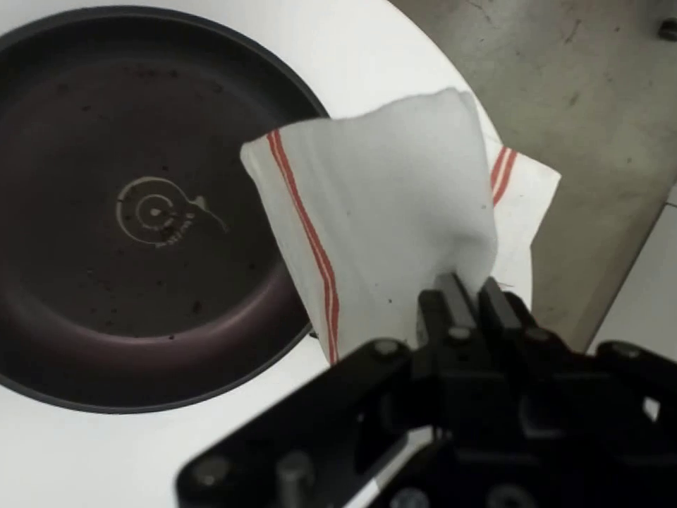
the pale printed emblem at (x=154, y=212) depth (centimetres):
43.7
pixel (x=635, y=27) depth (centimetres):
142.0
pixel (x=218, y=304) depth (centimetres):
48.4
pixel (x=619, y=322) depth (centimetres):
176.0
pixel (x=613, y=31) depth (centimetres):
139.9
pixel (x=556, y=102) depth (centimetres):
141.1
